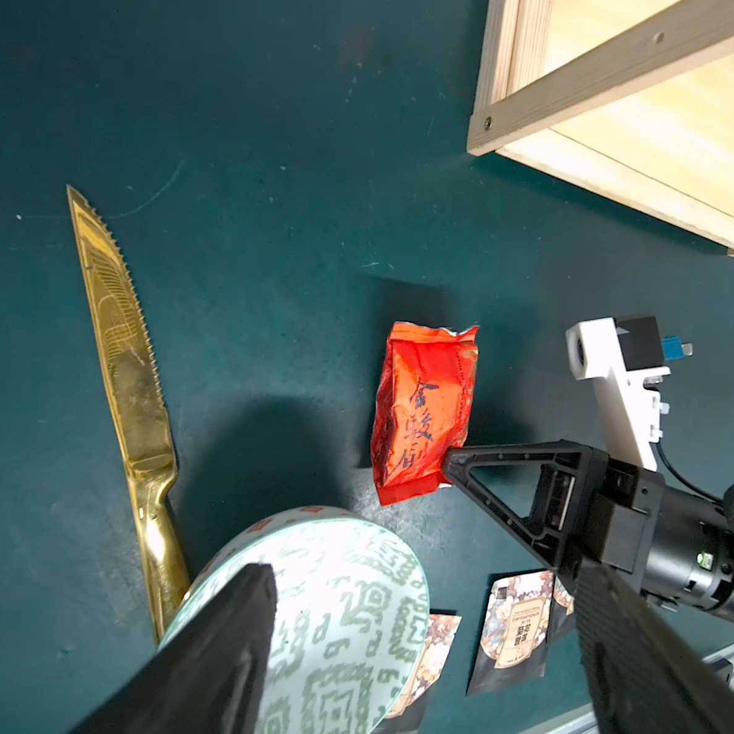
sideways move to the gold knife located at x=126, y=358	12.8 centimetres to the left
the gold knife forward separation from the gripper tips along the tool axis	9.4 centimetres
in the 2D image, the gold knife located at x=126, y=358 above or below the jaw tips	above
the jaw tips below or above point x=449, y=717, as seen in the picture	above
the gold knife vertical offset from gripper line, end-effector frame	0.8 centimetres up
